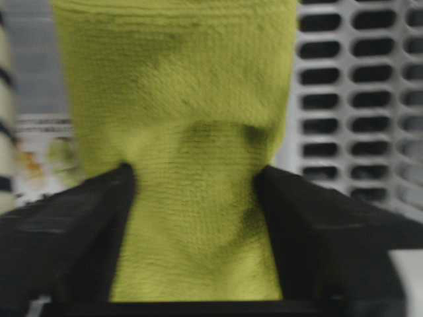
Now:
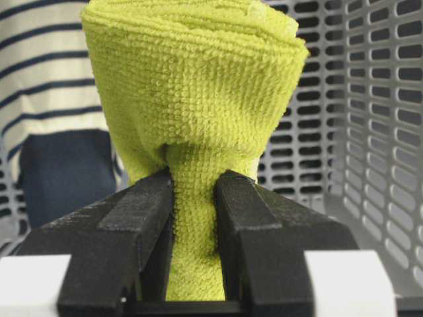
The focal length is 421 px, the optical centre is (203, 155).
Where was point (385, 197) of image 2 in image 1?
out of view
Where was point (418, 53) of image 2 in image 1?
out of view
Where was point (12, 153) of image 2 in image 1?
out of view
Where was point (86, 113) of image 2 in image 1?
out of view
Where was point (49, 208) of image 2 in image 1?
out of view
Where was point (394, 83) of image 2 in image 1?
out of view
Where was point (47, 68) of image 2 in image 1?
out of view
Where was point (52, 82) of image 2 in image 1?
out of view
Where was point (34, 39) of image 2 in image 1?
out of view
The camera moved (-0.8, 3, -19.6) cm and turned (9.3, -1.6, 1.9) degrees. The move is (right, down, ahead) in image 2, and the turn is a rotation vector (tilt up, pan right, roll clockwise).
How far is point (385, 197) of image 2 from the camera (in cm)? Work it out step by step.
Same point in image 1: out of view, so can't triangulate
Depth ≈ 35.2 cm
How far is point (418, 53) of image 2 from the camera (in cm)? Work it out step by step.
Same point in image 1: out of view, so can't triangulate
Depth ≈ 39.0 cm
